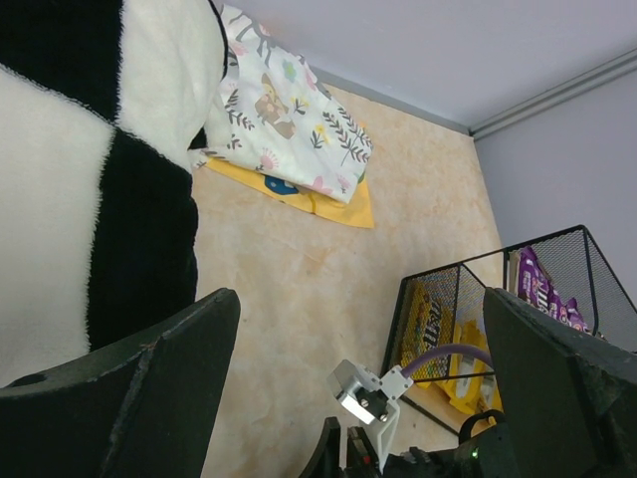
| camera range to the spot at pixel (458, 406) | 0.577 m. |
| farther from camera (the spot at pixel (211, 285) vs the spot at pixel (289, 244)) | The spot at pixel (289, 244). |
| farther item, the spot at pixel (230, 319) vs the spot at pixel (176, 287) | The spot at pixel (176, 287). |
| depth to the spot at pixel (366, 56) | 0.631 m. |
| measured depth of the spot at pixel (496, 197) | 0.949 m. |
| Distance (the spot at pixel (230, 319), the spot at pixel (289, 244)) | 0.340 m. |
